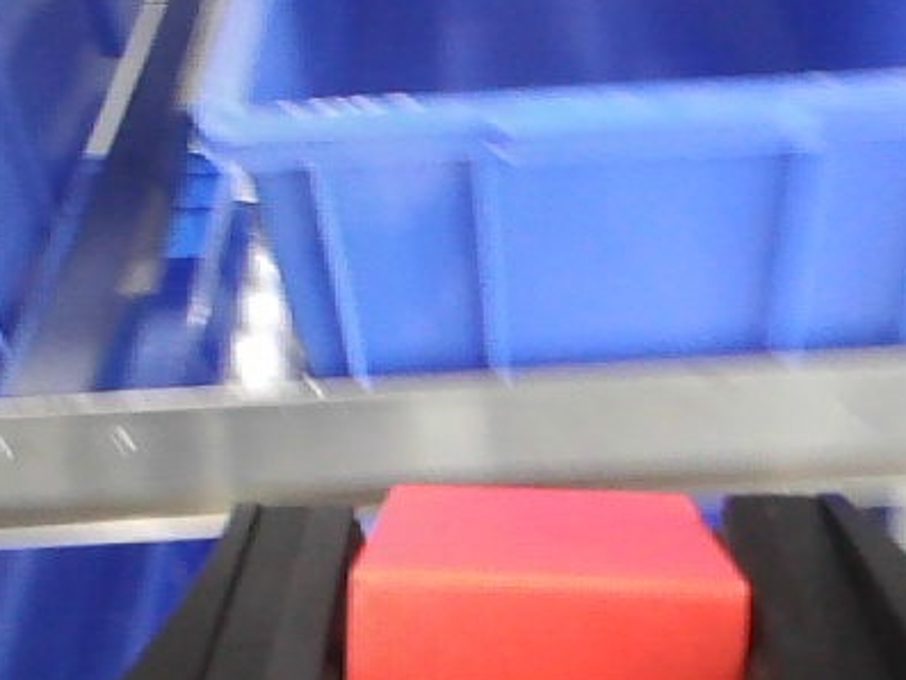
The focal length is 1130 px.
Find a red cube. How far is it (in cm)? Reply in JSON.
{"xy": [548, 672], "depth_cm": 9.5}
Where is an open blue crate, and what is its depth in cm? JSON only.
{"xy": [626, 55], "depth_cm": 79.2}
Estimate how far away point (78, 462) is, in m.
0.55
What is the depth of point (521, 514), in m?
0.11
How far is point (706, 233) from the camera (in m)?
0.49
